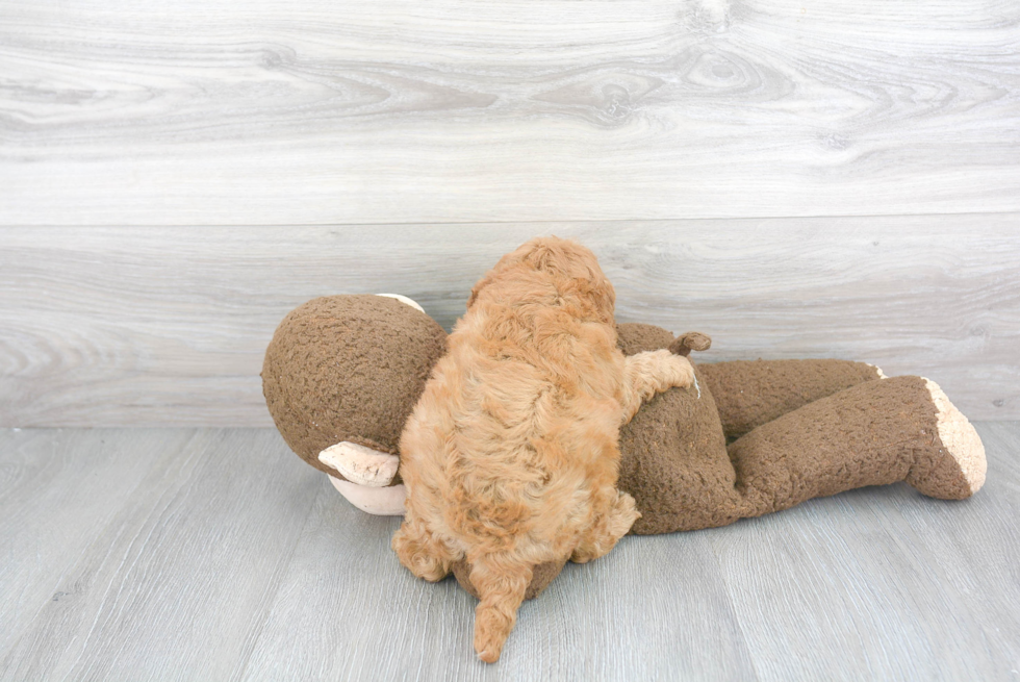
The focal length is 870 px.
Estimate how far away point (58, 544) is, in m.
0.726
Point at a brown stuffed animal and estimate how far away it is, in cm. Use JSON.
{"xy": [668, 435], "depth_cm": 69.0}
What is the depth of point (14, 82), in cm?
77.9
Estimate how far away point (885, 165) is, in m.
0.774
